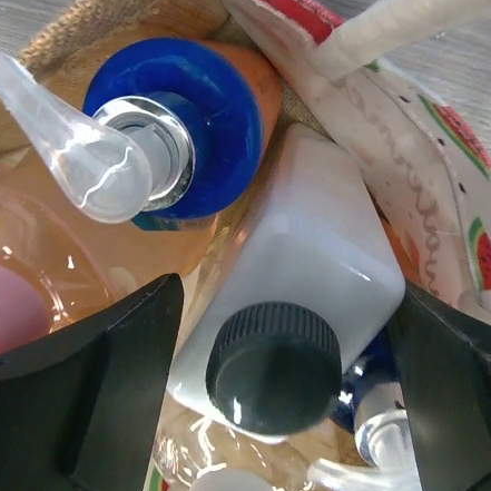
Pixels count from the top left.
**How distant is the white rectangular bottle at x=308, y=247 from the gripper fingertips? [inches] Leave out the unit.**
1.5

